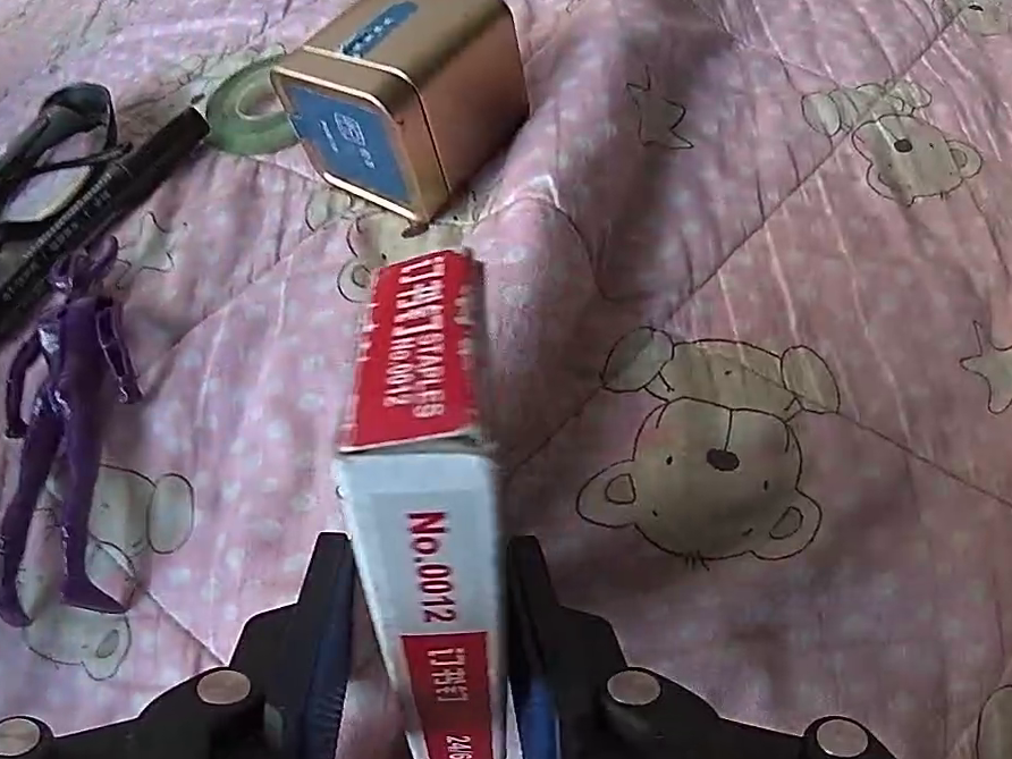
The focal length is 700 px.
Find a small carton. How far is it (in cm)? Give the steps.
Position in the image: (415, 473)
Edges: (346, 517), (498, 505)
Apparent size = sqrt((498 - 346)^2 + (517 - 505)^2) = 152 px
Real size: about 1.7 cm
Depth = focal length * real size / apparent size = 700 * 1.7 / 152 = 7.8 cm
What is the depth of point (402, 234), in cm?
19.1
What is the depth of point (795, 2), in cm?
21.7
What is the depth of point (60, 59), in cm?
30.8
